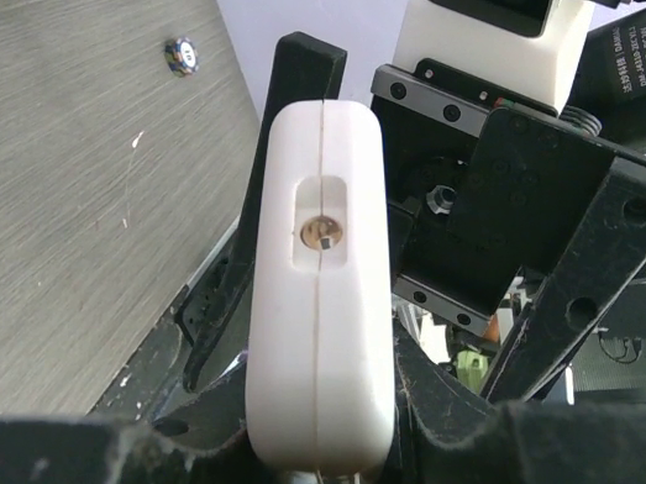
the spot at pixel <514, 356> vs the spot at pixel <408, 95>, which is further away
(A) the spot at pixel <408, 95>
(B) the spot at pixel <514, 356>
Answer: A
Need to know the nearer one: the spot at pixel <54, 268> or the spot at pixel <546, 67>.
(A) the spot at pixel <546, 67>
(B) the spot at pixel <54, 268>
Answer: A
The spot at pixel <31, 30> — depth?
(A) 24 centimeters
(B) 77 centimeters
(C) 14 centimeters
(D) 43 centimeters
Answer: D
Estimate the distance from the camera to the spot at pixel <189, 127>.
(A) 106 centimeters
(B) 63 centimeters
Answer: B
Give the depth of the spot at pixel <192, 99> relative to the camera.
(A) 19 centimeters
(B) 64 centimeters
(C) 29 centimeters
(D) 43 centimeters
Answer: B
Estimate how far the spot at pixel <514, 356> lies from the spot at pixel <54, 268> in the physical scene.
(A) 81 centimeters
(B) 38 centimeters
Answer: B
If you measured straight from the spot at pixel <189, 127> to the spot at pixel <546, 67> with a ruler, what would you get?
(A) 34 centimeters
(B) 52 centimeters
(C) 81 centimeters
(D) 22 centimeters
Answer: B
